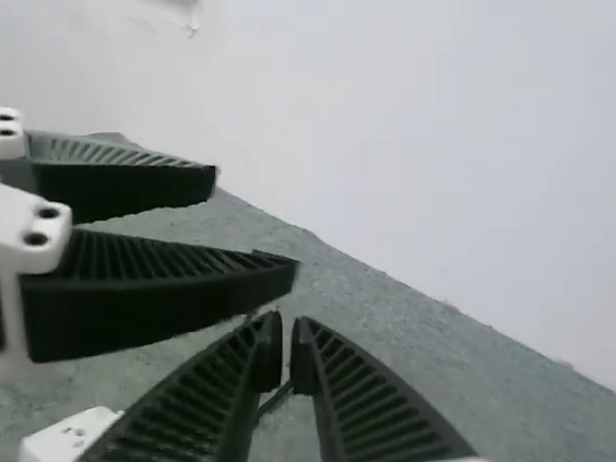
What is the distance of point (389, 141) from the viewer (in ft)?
1.69

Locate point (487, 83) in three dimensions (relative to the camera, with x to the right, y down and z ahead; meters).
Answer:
(0.164, -0.135, 0.447)

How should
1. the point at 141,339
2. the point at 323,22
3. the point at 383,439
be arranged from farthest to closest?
the point at 323,22
the point at 141,339
the point at 383,439

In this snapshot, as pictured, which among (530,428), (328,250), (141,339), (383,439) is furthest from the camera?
(328,250)

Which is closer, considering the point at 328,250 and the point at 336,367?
the point at 336,367

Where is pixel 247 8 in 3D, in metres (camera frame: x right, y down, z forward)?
(-0.070, -0.257, 0.572)

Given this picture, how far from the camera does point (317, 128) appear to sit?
0.56 m

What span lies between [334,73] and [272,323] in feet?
1.49

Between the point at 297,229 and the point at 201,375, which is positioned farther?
the point at 297,229

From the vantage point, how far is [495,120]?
0.45 m

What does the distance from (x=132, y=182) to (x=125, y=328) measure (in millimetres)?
64

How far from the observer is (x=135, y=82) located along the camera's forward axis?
0.71m

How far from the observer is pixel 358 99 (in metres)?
0.52

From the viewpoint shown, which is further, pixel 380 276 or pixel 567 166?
pixel 380 276

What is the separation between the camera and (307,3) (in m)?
0.53

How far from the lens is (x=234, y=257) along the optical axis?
0.13m

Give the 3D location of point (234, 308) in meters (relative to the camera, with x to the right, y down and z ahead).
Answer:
(-0.019, 0.020, 0.127)

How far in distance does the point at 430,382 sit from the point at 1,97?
0.92 metres

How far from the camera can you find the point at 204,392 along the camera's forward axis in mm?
96

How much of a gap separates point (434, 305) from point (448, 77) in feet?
0.76

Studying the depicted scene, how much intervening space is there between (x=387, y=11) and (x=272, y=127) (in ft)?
0.62

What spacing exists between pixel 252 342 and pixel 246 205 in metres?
0.53

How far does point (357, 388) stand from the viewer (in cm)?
10.0
